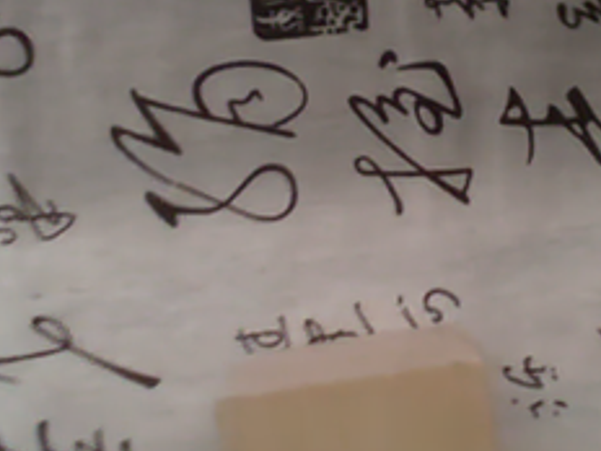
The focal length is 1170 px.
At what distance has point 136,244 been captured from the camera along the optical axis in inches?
12.18

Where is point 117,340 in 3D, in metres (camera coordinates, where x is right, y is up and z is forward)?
(-0.047, -0.030, 0.310)

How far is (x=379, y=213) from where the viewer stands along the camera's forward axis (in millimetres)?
308

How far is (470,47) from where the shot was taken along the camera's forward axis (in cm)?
30.5

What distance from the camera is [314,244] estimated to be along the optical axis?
1.012 ft

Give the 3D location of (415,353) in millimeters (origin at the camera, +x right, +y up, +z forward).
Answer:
(27, -30, 273)

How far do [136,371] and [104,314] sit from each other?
0.055 feet

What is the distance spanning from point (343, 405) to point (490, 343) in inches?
2.75

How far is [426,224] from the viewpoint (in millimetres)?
307

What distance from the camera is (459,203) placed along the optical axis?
12.08 inches

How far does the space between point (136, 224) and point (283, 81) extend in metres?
0.05

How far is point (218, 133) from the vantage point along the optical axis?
1.011ft

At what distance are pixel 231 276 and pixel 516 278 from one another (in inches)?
2.95

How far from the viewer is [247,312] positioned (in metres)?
0.31

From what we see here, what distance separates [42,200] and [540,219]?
13.0 centimetres

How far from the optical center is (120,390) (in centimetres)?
31.1

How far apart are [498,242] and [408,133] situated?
0.04 meters

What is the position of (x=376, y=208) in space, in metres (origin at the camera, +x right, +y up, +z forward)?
(0.020, 0.004, 0.308)
